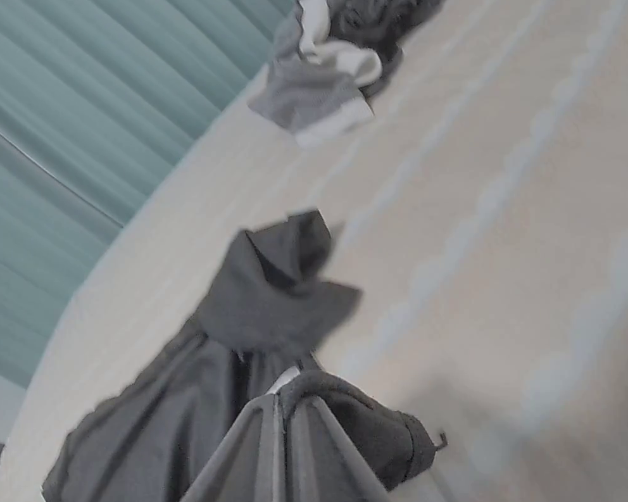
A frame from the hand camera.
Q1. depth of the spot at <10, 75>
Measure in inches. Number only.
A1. 39.3

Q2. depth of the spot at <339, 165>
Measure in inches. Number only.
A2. 11.7

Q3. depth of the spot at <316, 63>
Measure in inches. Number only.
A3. 12.5

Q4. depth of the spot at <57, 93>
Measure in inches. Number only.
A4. 44.7

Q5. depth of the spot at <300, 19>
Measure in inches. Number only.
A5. 12.9

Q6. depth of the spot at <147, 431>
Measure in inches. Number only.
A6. 9.8

